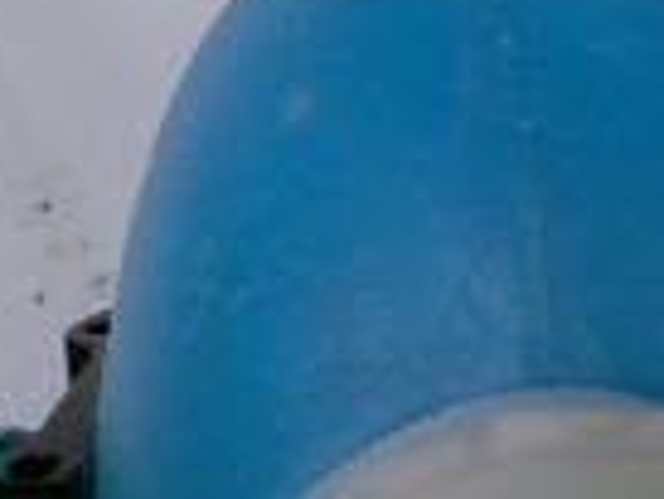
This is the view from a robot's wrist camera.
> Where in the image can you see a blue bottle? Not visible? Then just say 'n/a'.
(x=511, y=259)
